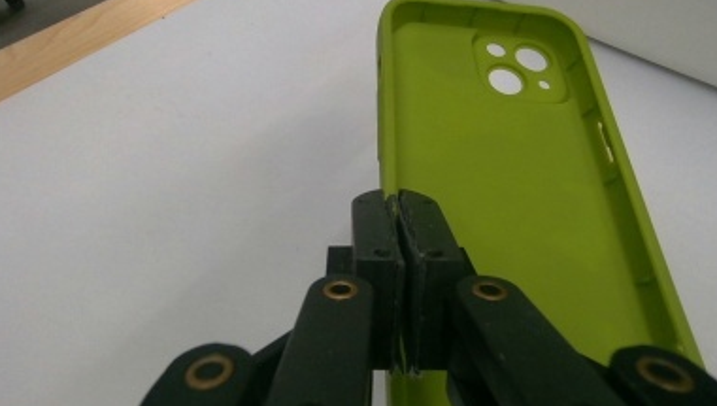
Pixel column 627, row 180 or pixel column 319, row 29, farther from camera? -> Pixel column 319, row 29
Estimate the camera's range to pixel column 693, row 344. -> About 8.9 cm
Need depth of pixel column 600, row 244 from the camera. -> About 10.4 cm
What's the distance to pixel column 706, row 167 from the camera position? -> About 21.8 cm
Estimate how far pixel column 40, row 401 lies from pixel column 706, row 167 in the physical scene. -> About 33.0 cm
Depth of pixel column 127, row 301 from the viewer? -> About 18.1 cm
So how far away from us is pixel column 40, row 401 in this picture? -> About 15.9 cm
